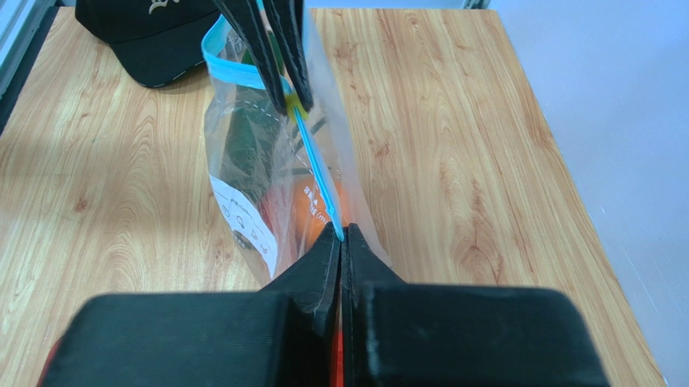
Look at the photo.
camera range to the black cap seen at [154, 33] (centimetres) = 46.3
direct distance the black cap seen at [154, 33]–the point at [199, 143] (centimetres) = 17.4
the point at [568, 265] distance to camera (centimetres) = 38.6
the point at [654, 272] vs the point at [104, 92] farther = point at [104, 92]
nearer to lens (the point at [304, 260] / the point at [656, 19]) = point at [304, 260]
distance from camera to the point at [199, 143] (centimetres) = 43.2
